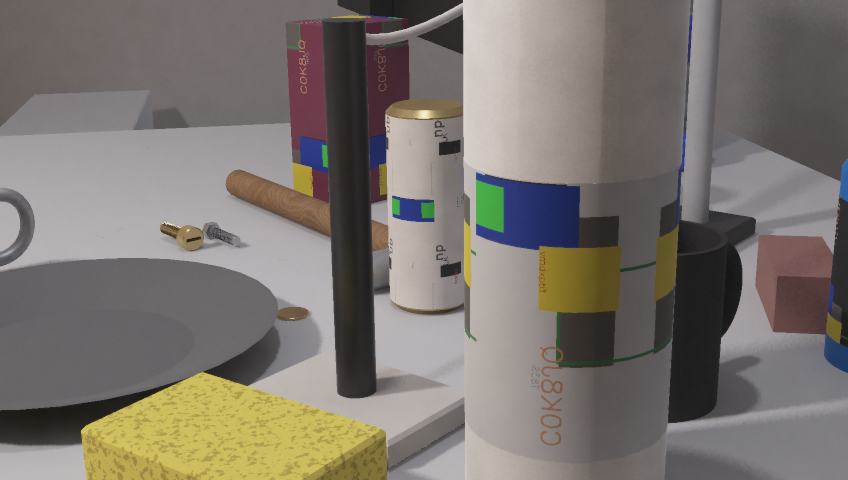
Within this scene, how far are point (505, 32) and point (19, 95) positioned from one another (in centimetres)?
348.5

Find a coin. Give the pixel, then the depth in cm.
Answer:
(292,313), 71.4 cm

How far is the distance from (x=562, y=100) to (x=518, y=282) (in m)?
0.074

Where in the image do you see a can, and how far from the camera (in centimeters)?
[426,204], 68.8 centimeters

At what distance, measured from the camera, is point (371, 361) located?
55.7 cm

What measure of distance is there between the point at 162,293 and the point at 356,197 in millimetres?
253

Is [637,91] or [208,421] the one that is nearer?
[637,91]

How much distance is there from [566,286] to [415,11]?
742mm

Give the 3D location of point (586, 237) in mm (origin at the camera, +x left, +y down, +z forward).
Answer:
(-61, -1, 412)

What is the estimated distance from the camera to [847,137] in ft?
9.910

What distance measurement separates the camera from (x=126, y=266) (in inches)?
29.75

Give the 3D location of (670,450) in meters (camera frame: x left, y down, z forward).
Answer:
(-0.120, 0.102, 0.531)

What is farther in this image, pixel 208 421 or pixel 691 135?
pixel 691 135

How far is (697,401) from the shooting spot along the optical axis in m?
0.561

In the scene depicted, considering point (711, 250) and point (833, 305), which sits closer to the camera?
point (711, 250)

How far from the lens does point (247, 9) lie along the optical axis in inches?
130.73

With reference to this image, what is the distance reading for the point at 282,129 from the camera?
1.325 meters

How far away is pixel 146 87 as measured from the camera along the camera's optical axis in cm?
347.3

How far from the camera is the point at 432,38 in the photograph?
106.3cm
